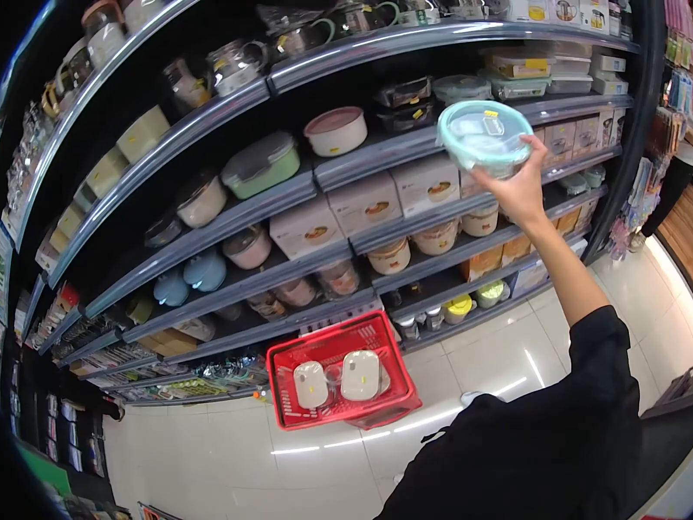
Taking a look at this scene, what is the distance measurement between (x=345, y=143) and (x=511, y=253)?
2.880 feet

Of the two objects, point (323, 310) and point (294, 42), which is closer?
point (294, 42)

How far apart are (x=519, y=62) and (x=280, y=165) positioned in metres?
0.629

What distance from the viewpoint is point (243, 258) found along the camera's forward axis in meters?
0.763

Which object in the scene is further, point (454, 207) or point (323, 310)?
point (323, 310)

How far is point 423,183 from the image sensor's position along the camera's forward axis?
651mm

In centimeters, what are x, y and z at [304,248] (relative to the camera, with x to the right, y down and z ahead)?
(-11.7, -3.2, 74.0)

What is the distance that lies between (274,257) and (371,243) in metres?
0.299

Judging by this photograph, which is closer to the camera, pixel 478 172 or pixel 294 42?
pixel 478 172

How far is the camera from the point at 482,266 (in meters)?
1.011

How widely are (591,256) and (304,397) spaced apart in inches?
69.15

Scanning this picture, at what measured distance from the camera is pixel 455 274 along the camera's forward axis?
1.230 metres

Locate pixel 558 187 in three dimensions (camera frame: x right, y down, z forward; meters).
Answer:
(0.865, -0.295, 0.815)

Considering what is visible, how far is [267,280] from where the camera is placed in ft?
2.660

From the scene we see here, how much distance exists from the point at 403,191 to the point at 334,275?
0.367 metres

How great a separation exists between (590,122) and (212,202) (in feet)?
3.938

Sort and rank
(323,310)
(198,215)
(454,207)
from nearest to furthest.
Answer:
1. (198,215)
2. (454,207)
3. (323,310)

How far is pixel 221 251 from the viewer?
79.0cm

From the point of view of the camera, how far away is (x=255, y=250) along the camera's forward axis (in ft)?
2.524

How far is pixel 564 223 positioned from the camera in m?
0.925

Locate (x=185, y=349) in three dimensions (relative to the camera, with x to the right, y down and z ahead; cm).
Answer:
(-83.1, 45.6, 112.8)

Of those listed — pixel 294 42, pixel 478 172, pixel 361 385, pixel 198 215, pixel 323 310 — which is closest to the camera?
pixel 478 172

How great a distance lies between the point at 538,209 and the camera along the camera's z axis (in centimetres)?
30.6
